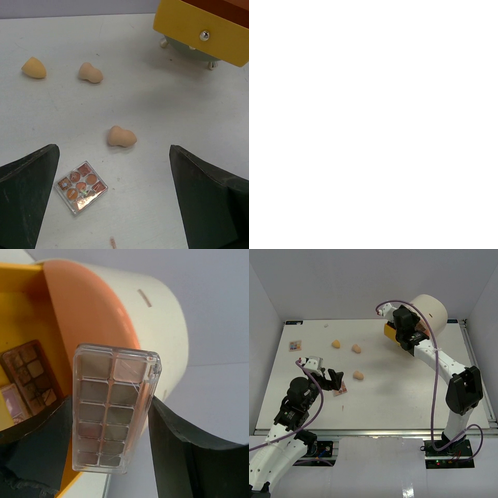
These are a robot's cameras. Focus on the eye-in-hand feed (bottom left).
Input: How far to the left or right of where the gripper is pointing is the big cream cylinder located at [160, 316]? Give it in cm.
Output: My estimate is 5 cm right.
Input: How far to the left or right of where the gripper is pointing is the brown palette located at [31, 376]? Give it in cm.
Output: My estimate is 10 cm left.
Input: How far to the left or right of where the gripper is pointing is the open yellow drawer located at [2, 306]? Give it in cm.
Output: My estimate is 13 cm left.
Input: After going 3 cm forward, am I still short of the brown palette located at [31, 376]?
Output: Yes.
